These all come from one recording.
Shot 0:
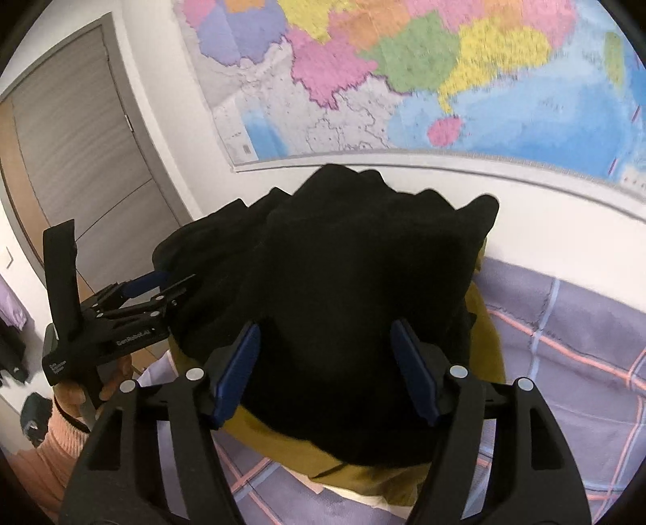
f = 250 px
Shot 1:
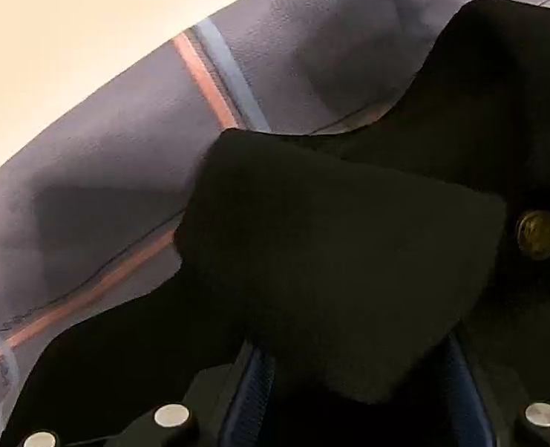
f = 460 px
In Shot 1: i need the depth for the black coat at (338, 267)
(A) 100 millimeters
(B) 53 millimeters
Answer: (A) 100 millimeters
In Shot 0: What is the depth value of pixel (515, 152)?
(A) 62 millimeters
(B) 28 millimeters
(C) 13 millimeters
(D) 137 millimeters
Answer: (D) 137 millimeters
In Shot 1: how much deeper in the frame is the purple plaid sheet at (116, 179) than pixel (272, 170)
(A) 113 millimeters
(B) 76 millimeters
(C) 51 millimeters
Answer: (C) 51 millimeters
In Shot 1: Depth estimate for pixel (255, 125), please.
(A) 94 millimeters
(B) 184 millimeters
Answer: (B) 184 millimeters
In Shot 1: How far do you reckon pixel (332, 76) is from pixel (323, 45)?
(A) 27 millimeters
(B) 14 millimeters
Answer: (B) 14 millimeters
